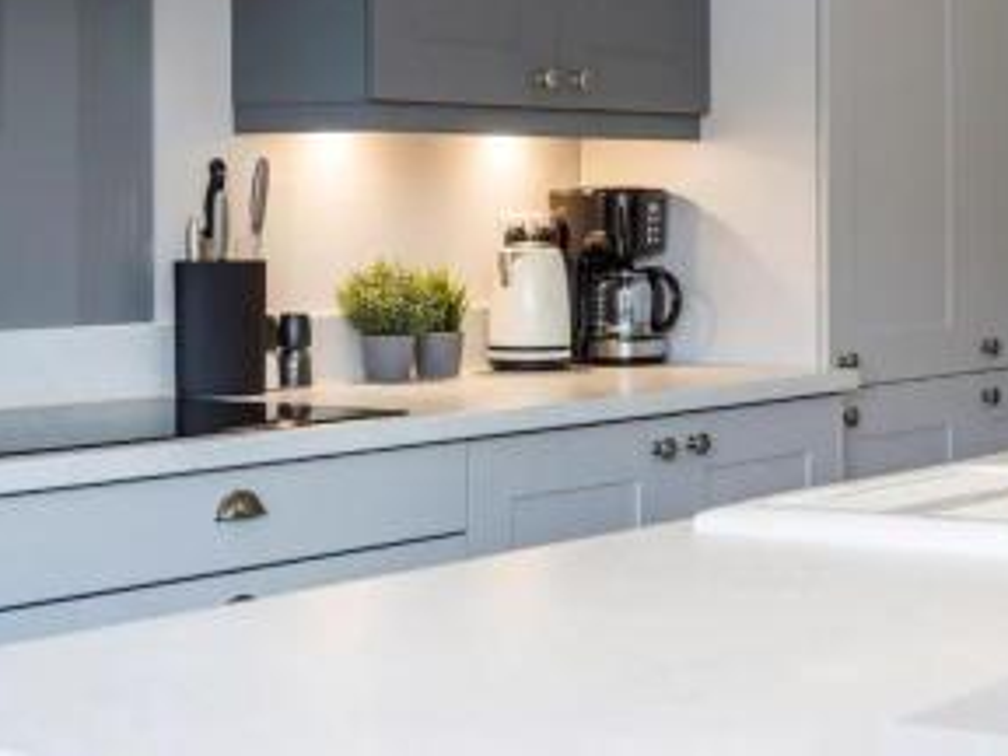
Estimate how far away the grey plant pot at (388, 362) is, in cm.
415.2
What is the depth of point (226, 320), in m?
3.809
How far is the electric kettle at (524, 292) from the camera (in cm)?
438.3
